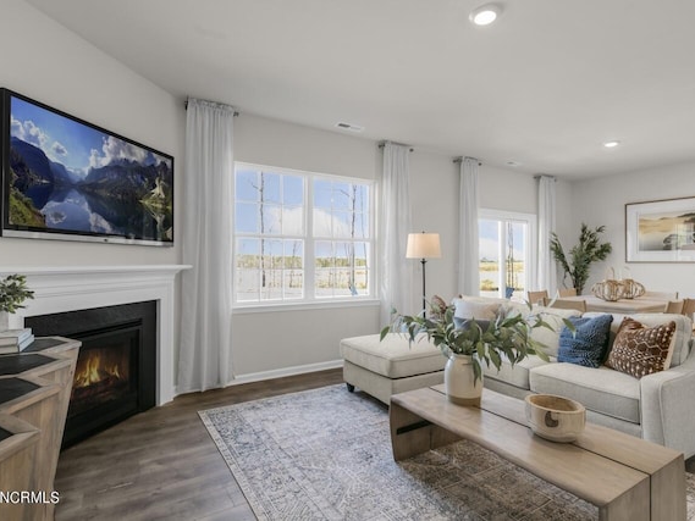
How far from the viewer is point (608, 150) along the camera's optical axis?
5142 mm

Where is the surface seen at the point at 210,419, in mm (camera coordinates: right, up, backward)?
(-1082, -1254, -2910)

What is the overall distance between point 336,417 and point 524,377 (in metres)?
1.49

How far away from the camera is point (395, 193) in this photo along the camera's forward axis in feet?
15.7

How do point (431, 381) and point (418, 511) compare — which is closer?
point (418, 511)

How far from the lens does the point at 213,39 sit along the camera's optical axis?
8.51ft

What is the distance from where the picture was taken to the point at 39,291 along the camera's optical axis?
2227mm

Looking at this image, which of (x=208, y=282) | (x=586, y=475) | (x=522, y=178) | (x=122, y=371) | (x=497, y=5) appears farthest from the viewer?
(x=522, y=178)

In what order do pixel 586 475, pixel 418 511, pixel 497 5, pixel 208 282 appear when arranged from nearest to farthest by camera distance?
pixel 586 475 < pixel 418 511 < pixel 497 5 < pixel 208 282

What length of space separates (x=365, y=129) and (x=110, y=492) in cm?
395

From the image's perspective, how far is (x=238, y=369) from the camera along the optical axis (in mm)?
3847

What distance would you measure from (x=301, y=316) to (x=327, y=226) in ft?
3.74

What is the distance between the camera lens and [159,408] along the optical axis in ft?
10.4

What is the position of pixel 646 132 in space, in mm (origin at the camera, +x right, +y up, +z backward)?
(3502, 1502, -4410)

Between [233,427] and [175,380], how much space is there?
1079mm

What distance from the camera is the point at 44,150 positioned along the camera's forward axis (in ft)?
7.59

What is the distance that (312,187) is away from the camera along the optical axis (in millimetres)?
4411

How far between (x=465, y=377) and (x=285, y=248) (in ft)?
8.83

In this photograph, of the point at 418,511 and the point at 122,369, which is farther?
the point at 122,369

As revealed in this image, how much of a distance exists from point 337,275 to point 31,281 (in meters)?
3.00

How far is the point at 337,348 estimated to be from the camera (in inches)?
176

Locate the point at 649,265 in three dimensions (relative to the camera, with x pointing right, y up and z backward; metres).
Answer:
(4.91, -0.08, -6.14)

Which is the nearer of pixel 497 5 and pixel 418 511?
pixel 418 511
